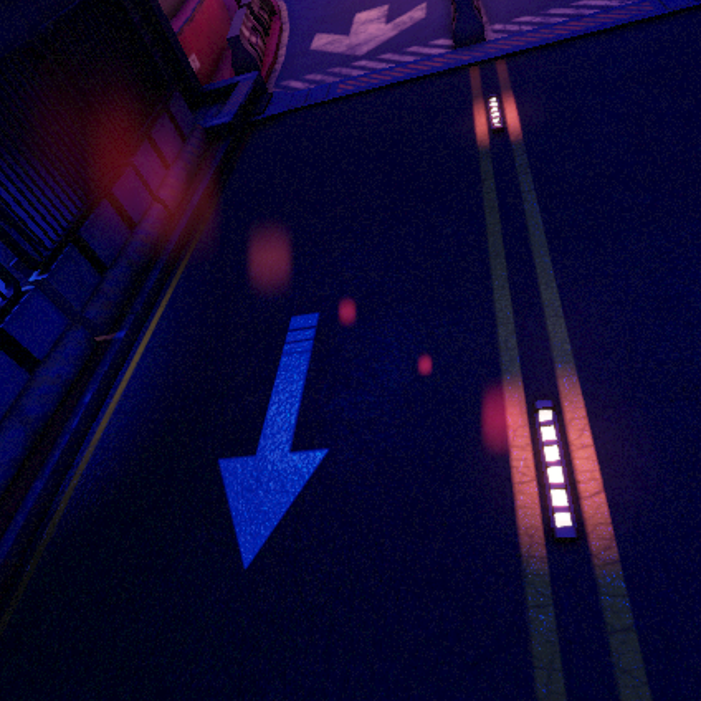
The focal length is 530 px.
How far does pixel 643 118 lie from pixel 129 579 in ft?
26.5

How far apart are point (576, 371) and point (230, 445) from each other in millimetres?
3380

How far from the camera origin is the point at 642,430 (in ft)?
13.3

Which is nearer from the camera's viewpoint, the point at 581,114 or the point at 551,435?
the point at 551,435

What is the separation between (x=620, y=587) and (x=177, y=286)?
6.49 m

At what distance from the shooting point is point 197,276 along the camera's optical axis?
769 cm

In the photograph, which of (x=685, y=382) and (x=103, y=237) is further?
(x=103, y=237)

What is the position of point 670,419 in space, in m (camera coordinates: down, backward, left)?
(0.54, -4.03, -2.56)

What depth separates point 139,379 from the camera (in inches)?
258

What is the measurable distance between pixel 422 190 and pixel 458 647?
18.8 feet

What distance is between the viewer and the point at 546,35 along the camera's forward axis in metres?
9.41

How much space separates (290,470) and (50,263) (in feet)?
13.3

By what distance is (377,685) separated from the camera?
3.55 metres

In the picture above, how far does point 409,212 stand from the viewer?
7107mm

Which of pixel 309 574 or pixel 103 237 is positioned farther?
pixel 103 237

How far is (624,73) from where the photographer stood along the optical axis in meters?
7.79

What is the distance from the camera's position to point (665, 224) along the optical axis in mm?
5439

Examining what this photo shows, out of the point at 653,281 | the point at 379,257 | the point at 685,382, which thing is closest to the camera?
the point at 685,382

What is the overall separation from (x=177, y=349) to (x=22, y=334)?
160cm

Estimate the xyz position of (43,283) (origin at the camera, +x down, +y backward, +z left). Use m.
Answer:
(-0.79, -6.45, 3.54)

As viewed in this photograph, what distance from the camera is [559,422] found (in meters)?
4.34

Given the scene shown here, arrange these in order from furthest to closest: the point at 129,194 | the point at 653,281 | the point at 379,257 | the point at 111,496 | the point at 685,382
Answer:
the point at 129,194 > the point at 379,257 > the point at 111,496 > the point at 653,281 > the point at 685,382

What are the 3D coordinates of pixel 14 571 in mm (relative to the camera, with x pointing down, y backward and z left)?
(2030, -5183, 3079)
